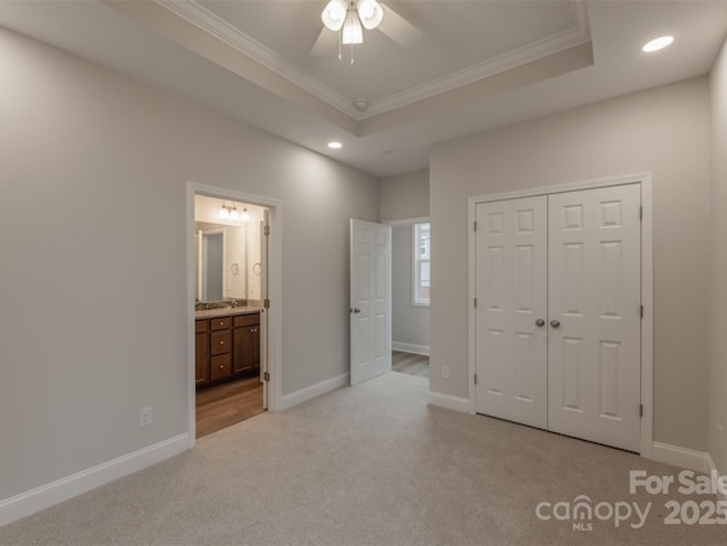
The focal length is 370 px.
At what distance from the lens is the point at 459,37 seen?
239 centimetres

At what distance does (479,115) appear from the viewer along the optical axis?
306cm

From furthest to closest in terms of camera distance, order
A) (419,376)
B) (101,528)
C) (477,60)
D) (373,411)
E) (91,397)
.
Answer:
(419,376) > (373,411) > (477,60) > (91,397) > (101,528)

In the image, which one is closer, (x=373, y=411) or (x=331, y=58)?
(x=331, y=58)

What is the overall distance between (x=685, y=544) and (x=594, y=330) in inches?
54.3

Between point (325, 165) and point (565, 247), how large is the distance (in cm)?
250

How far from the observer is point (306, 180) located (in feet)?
12.5

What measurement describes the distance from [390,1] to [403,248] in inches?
178

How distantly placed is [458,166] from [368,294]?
1841mm

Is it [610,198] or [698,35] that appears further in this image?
[610,198]

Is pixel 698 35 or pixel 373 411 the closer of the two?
pixel 698 35

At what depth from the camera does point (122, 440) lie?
7.85ft

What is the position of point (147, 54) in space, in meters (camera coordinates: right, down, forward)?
(-1.30, -1.32, 2.16)

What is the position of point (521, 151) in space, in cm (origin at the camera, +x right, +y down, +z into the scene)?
(137, -105, 321)

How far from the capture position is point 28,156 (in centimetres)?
199

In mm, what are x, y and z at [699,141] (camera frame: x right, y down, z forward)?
(2256, -885, 2529)

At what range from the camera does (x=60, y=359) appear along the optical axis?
211cm

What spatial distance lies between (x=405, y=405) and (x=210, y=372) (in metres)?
2.27

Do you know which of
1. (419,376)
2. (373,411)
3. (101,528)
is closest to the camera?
(101,528)

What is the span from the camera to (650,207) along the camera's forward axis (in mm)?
2671

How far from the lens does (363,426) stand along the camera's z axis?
3.18m

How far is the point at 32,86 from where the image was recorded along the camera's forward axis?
2.01m

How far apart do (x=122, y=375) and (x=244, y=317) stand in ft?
7.24
